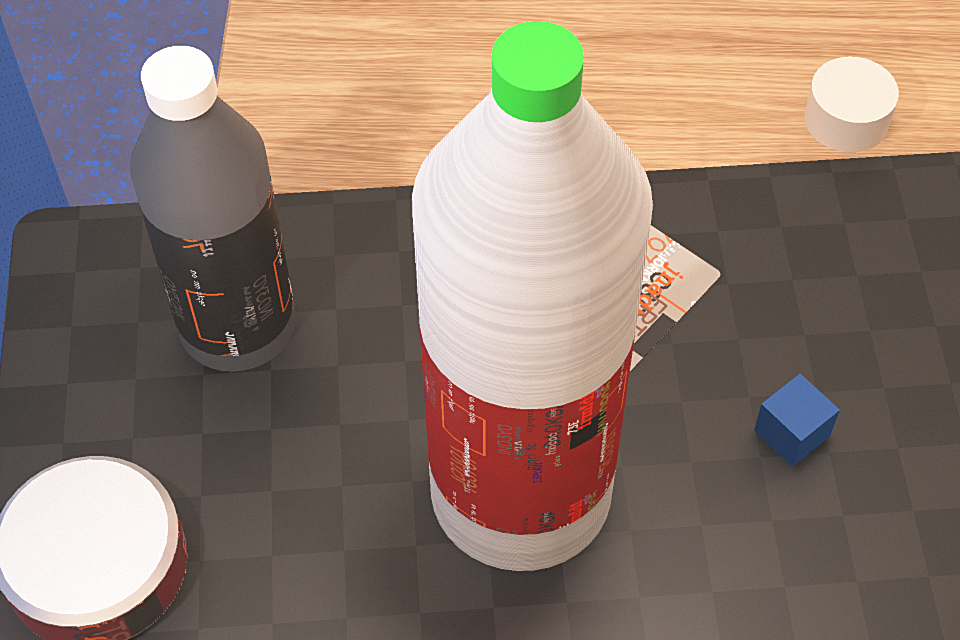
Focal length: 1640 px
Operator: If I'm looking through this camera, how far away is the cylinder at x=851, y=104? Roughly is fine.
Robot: 35 inches
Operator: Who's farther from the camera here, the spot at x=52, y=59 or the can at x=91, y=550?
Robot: The spot at x=52, y=59
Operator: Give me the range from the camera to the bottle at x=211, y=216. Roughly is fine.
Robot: 28 inches
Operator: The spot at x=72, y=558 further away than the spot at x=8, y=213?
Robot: Nope
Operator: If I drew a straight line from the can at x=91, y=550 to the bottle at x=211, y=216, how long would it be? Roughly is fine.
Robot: 6 inches
